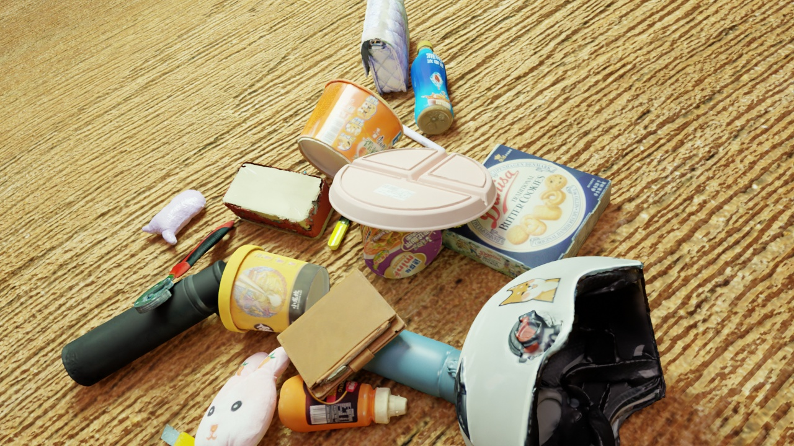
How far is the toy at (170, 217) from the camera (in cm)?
95.4
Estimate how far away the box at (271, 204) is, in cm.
89.1
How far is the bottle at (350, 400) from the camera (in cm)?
67.4
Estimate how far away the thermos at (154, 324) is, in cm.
79.4
